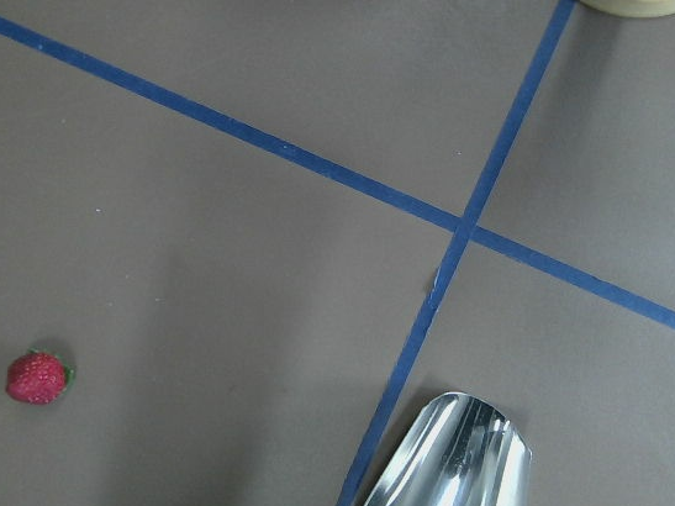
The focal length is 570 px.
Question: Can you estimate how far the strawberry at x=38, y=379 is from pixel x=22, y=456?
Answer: roughly 62 millimeters

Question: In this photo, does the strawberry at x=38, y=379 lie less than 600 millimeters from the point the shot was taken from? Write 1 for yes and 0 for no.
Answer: 1

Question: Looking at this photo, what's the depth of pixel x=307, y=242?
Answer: roughly 354 millimeters

